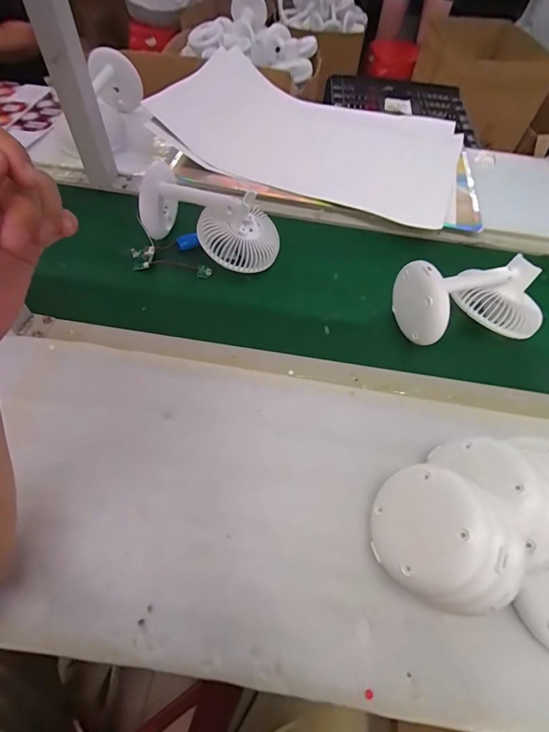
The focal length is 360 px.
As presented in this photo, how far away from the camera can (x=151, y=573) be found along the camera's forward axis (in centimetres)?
34.7

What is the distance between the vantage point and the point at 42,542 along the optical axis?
34.7 centimetres

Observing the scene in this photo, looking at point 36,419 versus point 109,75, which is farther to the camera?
point 109,75

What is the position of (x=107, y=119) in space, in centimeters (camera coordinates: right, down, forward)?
(-40.4, -59.5, 87.8)

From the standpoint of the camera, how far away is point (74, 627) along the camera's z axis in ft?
1.049

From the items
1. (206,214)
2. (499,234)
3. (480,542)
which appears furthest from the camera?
(499,234)

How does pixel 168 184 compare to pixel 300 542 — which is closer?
pixel 300 542

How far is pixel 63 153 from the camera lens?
0.774m

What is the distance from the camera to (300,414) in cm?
43.6

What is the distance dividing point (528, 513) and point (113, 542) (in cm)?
38.2

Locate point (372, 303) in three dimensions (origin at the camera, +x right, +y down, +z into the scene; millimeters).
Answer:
(153, -97, 566)

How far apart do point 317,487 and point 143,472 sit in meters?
0.187

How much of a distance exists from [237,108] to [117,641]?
1.013m

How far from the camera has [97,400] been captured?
431 mm

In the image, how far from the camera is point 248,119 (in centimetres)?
88.6

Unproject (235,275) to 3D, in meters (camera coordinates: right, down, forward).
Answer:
(-0.064, -0.146, 0.589)

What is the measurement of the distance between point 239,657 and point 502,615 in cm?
24.4

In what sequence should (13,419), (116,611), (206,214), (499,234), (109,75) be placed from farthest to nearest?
(109,75) > (499,234) > (206,214) > (13,419) > (116,611)

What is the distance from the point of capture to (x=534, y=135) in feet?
5.331

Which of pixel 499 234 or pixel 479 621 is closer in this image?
pixel 479 621

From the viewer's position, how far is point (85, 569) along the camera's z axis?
0.341m

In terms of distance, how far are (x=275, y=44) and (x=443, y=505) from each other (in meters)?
1.463

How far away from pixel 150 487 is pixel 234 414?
4.67 inches
